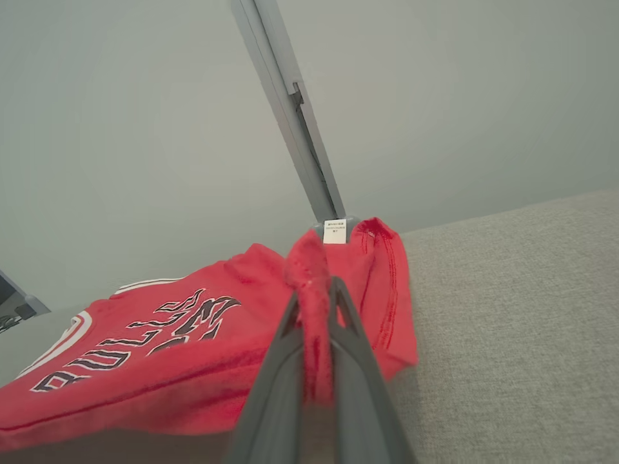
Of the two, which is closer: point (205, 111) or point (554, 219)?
point (554, 219)

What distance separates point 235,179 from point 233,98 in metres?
0.147

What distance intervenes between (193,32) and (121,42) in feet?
0.432

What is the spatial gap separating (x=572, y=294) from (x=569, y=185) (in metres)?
0.451

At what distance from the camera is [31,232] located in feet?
2.637

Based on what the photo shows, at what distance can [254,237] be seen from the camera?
27.71 inches

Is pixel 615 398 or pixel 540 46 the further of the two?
pixel 540 46

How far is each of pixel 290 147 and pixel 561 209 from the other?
42.7cm

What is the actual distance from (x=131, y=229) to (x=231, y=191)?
288mm

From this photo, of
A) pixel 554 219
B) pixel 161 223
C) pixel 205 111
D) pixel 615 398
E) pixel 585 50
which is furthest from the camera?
pixel 161 223

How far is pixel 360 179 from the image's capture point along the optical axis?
1.946 feet

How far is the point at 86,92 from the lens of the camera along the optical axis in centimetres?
59.9

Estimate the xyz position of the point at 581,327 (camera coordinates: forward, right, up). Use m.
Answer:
(0.169, 0.153, -0.053)

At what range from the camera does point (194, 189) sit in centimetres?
66.6

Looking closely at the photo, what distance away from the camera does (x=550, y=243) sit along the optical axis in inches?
9.38

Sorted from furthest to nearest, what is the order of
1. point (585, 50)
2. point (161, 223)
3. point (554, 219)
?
point (161, 223), point (585, 50), point (554, 219)

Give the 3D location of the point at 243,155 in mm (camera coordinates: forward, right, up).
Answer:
(612, -125, 143)

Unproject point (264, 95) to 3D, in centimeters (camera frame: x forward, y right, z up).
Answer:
(55.2, -7.6, 22.8)

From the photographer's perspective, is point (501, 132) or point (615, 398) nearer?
point (615, 398)

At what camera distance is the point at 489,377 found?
16.1 centimetres

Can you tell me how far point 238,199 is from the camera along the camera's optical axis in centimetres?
66.1

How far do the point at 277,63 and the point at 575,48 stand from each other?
42.9cm

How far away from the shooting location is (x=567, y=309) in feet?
0.596
